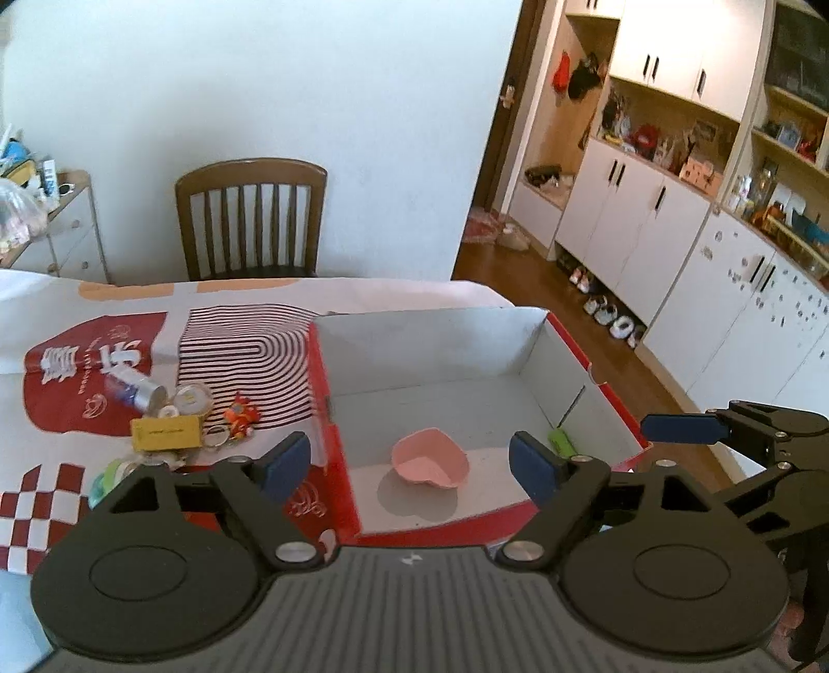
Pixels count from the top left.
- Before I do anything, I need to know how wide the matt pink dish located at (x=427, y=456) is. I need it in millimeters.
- around 77 mm
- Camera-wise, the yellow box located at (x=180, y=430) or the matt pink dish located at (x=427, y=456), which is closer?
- the yellow box
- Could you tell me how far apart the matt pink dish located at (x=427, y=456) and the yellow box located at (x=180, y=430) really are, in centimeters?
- around 24.5 cm
